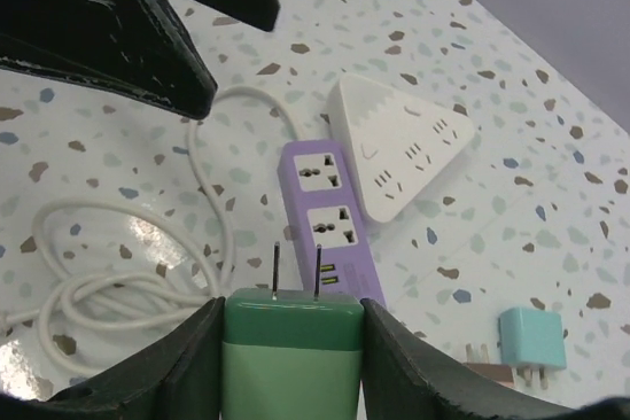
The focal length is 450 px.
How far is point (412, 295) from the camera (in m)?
0.362
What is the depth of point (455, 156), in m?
0.390
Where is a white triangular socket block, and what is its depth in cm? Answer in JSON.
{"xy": [398, 139], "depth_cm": 37.4}
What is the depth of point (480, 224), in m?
0.401
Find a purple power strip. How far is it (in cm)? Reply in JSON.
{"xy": [323, 209], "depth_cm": 34.5}
